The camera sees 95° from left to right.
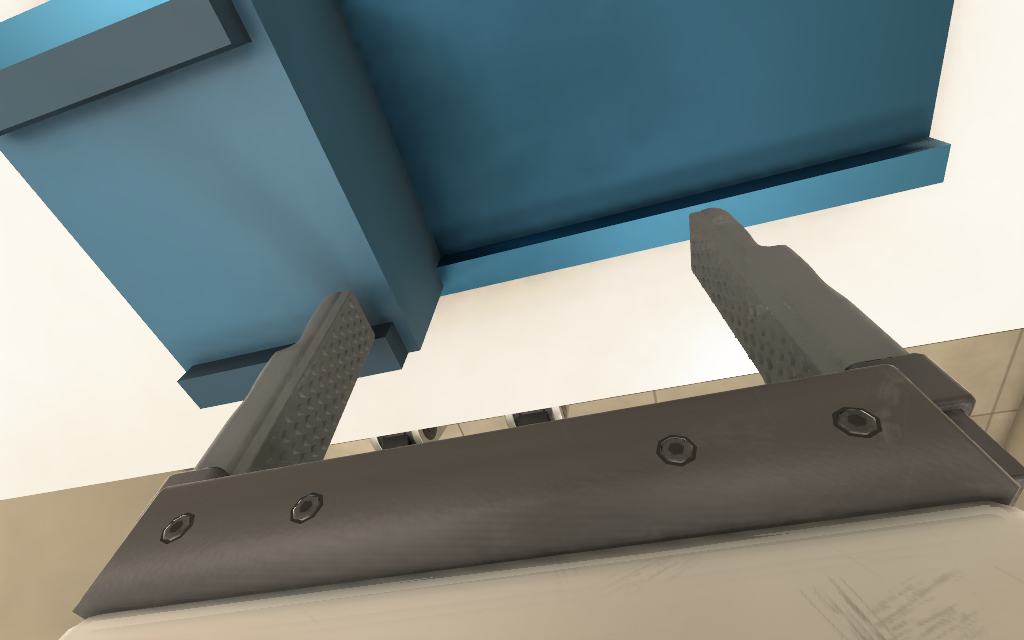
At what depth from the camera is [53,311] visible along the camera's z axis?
0.943 ft

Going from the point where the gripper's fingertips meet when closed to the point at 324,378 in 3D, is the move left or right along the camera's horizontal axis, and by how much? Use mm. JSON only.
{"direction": "left", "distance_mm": 53}

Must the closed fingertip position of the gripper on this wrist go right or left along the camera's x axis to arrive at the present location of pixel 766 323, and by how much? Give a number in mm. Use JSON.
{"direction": "right", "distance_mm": 51}

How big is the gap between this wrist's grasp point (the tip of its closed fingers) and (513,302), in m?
0.113

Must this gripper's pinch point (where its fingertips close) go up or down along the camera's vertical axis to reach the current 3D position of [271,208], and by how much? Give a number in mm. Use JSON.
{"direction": "up", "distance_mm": 23}

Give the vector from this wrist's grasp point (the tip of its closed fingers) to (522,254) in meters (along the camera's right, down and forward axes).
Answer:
(0.003, -0.016, 0.059)

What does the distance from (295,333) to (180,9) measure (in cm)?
10.4

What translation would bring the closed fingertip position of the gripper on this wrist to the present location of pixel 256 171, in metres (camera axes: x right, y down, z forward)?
(-0.082, -0.033, -0.007)

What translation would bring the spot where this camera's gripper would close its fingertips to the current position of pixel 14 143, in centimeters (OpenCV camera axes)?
(-15.6, -4.1, -0.8)

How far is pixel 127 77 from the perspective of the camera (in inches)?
4.84

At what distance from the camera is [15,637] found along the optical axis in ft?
3.564

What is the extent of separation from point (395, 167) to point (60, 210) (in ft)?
0.369

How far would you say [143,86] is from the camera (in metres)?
0.133

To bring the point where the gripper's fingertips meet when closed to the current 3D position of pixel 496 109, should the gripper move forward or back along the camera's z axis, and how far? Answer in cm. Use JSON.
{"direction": "forward", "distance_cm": 3.8}

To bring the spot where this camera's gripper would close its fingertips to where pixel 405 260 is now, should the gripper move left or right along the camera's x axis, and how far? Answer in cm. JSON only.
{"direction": "left", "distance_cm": 4.4}

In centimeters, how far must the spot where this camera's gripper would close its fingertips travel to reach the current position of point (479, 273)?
6.9

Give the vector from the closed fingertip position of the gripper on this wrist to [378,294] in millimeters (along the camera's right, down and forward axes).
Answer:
(-50, 4, 15)

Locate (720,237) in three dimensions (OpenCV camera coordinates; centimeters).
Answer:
(5.5, -2.2, 12.3)

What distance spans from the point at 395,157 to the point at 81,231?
0.367ft

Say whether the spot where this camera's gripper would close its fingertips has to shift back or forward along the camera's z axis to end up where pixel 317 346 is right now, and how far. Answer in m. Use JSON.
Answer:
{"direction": "back", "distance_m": 0.024}
